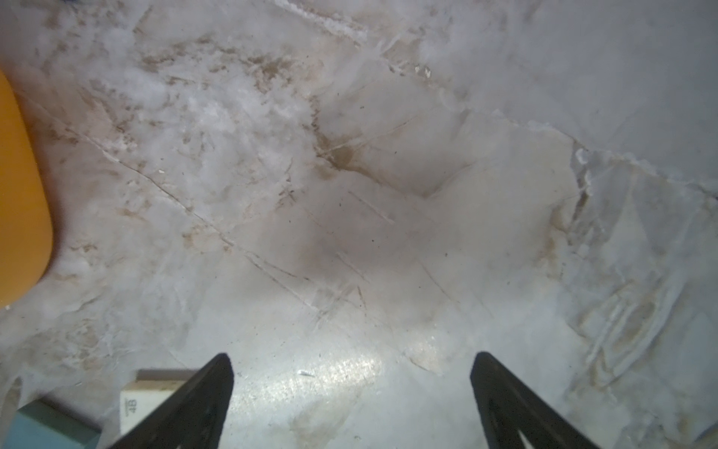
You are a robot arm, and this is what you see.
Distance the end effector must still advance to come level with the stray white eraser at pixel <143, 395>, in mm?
21 millimetres.
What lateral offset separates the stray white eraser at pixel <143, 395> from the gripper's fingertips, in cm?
11.6 centimetres left.
